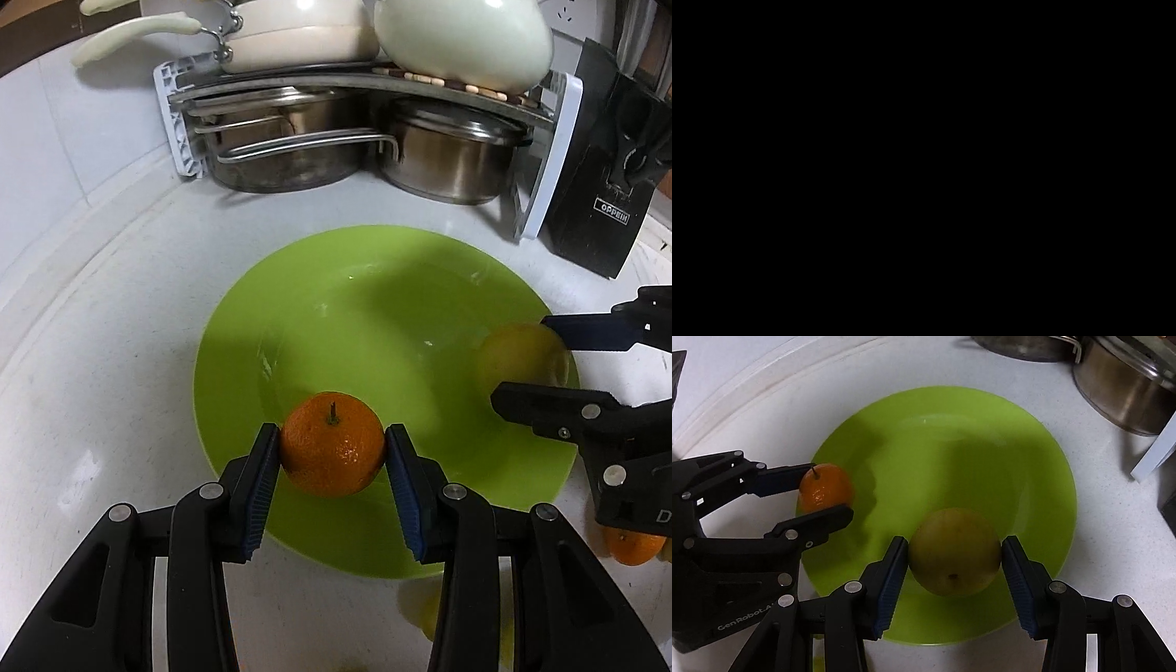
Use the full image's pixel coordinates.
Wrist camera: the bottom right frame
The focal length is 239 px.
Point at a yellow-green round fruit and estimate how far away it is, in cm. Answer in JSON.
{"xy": [954, 552], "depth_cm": 9.8}
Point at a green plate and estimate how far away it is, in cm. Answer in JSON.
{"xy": [952, 443], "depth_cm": 20.6}
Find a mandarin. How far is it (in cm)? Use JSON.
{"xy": [827, 488], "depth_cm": 14.0}
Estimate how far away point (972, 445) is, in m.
0.204
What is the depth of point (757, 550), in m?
0.078
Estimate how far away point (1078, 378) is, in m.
0.238
